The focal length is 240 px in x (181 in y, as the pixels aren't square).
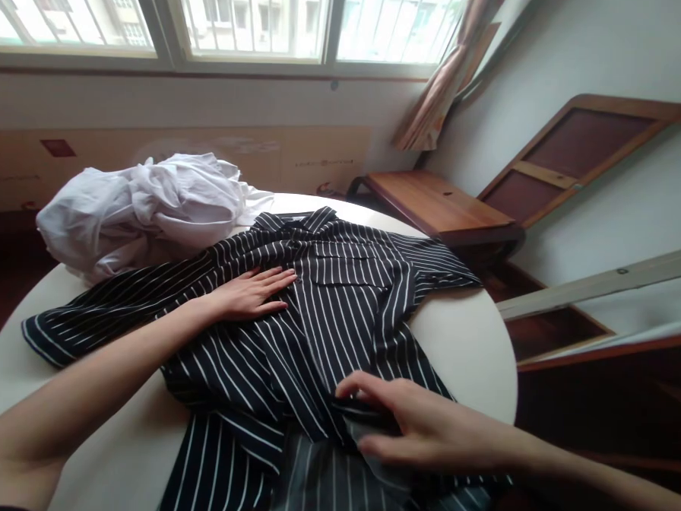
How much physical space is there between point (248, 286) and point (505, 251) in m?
1.346

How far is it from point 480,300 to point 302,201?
489 mm

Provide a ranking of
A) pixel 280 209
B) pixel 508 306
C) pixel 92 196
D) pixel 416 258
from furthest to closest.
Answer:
pixel 508 306 → pixel 280 209 → pixel 416 258 → pixel 92 196

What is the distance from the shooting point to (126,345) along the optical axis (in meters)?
0.223

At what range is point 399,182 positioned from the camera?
138.4 centimetres

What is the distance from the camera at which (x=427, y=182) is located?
143.2 centimetres

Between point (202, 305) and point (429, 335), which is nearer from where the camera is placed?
point (202, 305)

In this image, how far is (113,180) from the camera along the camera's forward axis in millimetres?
353

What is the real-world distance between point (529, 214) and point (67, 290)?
1580 mm

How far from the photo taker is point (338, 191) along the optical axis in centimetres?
168.8

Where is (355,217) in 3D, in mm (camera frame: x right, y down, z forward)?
(31, -121, 598)

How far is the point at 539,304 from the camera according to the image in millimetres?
1078

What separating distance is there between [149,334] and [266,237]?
0.302 metres

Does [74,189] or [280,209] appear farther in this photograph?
[280,209]

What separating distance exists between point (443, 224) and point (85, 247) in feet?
3.848

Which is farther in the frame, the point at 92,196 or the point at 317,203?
the point at 317,203

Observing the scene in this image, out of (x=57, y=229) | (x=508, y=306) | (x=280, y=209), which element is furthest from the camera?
(x=508, y=306)

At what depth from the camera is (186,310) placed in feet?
0.928

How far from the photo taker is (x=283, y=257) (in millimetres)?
450

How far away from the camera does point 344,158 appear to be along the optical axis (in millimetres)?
1519

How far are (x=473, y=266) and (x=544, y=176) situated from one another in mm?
608

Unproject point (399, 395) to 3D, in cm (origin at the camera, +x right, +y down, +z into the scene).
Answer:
(4.8, 15.8, 22.4)

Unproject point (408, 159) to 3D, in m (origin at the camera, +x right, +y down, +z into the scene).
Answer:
(0.440, -0.860, 1.733)
